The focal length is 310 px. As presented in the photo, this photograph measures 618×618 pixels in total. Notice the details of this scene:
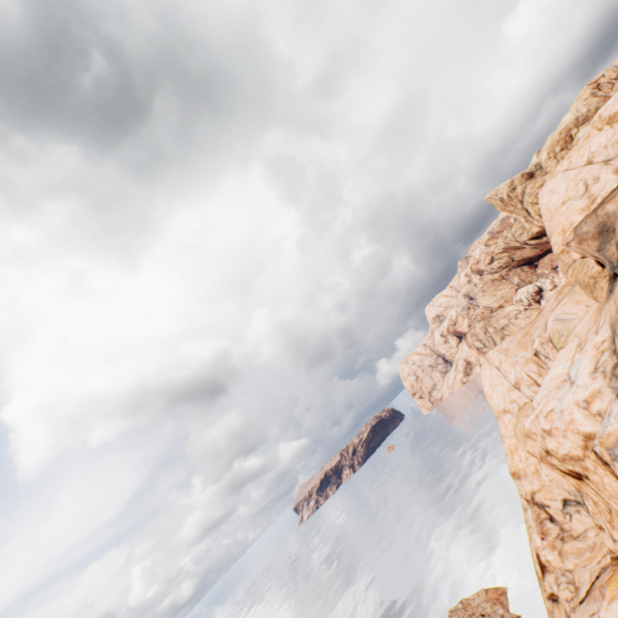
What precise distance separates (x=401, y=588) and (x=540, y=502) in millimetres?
34482

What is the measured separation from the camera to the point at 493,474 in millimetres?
58656

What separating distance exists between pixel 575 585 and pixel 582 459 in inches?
1027

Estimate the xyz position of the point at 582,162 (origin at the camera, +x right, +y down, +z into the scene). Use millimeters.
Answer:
(24931, -13323, 28141)

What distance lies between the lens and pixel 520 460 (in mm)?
35250

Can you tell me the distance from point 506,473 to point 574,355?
47.8 metres

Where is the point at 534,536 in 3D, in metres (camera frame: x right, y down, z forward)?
(23.33, 23.53, 31.97)

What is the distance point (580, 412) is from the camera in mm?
11844

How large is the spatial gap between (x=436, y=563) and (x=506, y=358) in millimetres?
39761

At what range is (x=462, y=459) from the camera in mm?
76688

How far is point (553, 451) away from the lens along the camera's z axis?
13711 millimetres

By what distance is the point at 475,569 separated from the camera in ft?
140

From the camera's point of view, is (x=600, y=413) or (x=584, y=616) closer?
(x=600, y=413)

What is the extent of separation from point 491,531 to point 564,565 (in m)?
20.1

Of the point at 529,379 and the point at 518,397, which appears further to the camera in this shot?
the point at 518,397

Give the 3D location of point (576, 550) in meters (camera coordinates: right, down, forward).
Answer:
(25.07, 22.63, 28.91)

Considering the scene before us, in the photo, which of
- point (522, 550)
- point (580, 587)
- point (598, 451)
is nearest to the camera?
point (598, 451)

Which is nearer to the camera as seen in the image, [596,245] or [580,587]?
[596,245]

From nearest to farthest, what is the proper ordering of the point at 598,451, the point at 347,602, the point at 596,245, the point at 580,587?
the point at 598,451 < the point at 596,245 < the point at 580,587 < the point at 347,602

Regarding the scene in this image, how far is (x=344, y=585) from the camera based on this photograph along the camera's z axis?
239ft

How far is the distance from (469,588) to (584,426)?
44.5m

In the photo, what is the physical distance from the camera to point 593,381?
1133cm

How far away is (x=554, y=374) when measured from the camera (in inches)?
822
